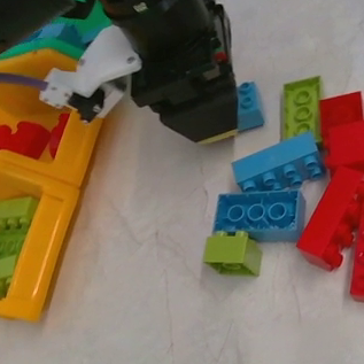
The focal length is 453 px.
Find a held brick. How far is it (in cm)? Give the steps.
Pixel: (249, 104)
Endpoints: (249, 82), (250, 129)
Size in pixels = sqrt((250 - 249)^2 + (129 - 82)^2) = 47 px
Real size: about 3.9 cm
Depth = focal length * real size / size in pixels = 453 * 3.9 / 47 = 37.6 cm
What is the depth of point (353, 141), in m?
0.307
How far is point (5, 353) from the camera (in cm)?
39.4
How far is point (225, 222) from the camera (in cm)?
33.5
